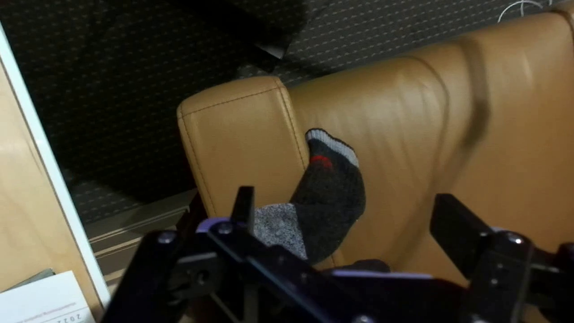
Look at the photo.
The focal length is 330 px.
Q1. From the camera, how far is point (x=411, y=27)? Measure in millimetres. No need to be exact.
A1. roughly 1034 millimeters

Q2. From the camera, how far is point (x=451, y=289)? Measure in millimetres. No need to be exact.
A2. roughly 92 millimeters

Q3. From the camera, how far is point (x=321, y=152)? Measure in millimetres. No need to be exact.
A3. roughly 316 millimeters

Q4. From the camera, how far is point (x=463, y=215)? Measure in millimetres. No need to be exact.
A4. roughly 136 millimeters

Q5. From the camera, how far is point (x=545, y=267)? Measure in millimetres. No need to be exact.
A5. roughly 112 millimeters

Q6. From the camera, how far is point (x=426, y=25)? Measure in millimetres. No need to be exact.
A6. roughly 1042 millimeters

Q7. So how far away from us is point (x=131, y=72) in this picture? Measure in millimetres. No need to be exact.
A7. roughly 931 millimeters

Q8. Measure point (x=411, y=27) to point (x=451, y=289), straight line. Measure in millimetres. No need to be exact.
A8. roughly 1103 millimeters

